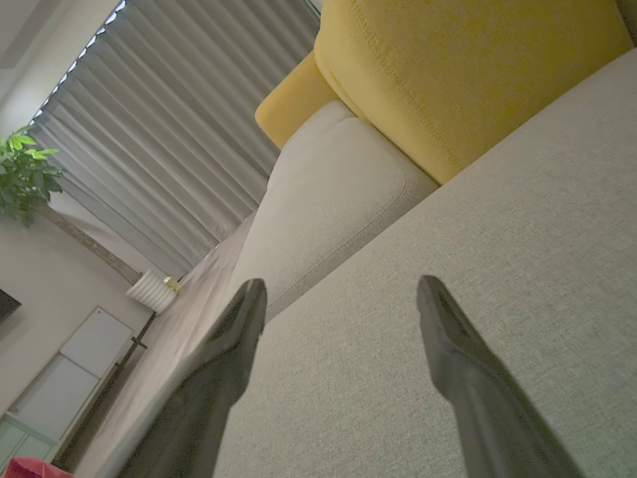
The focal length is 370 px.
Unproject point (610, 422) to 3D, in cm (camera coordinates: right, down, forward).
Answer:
(12.9, 8.1, 15.0)

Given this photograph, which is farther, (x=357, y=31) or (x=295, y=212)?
(x=295, y=212)

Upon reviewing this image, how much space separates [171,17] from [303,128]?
1.928 m

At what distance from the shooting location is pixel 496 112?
51.0 centimetres

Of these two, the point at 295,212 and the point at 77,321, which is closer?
the point at 295,212

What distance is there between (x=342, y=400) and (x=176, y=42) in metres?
3.959

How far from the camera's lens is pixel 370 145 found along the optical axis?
0.959 m

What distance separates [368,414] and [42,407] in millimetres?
2583

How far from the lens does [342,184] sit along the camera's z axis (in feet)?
2.665

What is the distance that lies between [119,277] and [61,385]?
160.4 cm

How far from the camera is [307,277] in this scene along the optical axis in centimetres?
66.7

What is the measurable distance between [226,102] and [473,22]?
11.644 ft

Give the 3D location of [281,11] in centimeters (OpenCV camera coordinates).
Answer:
(-32.2, -200.9, 340.2)

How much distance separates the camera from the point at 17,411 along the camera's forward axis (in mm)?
1986

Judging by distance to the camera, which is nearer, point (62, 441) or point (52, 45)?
point (62, 441)

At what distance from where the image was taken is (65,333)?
2916mm

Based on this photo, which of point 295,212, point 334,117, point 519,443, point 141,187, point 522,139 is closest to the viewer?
point 519,443

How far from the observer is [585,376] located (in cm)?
17.0

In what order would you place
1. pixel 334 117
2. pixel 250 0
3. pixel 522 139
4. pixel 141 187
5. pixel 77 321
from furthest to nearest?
pixel 141 187
pixel 250 0
pixel 77 321
pixel 334 117
pixel 522 139

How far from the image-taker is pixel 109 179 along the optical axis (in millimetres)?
3976

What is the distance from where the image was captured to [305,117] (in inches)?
112.29

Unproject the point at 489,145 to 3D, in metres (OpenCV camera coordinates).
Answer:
(0.245, -0.134, 0.530)

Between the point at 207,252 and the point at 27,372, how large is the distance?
203.2 centimetres
